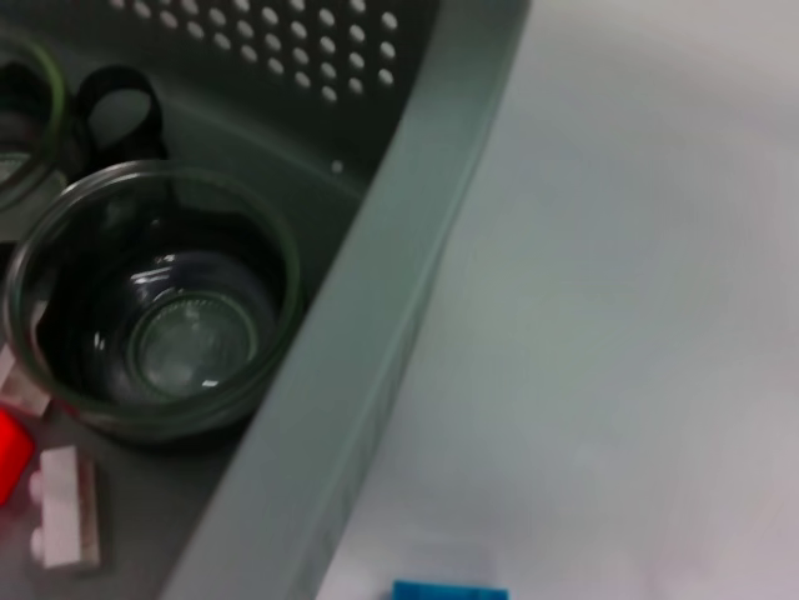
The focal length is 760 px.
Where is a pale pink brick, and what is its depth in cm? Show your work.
Pixel: (64, 508)
Opposite edges: (65, 446), (65, 569)
Size in pixels = 569 - 446 = 123 px
Actual size ~ 3.2 cm
Distance from the camera = focal length * actual size / size in pixels = 760 * 3.2 / 123 = 19.8 cm
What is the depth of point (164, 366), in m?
0.236
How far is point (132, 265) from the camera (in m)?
0.231
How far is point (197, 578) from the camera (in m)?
0.070
